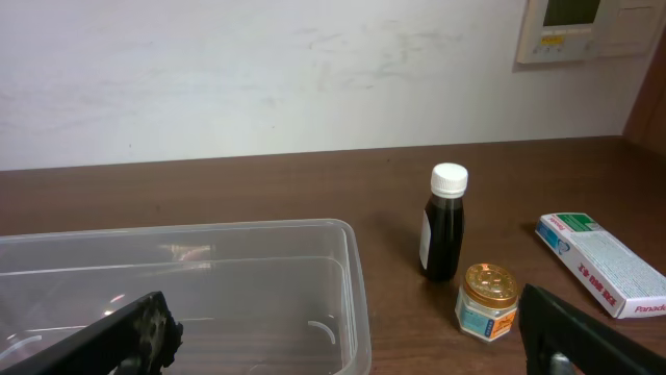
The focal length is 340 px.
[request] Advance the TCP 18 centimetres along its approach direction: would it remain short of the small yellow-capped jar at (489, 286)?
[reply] no
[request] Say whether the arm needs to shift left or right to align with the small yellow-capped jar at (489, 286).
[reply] right
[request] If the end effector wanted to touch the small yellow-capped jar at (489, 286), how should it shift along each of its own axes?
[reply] 12.3 centimetres right; 10.7 centimetres down; 13.3 centimetres forward
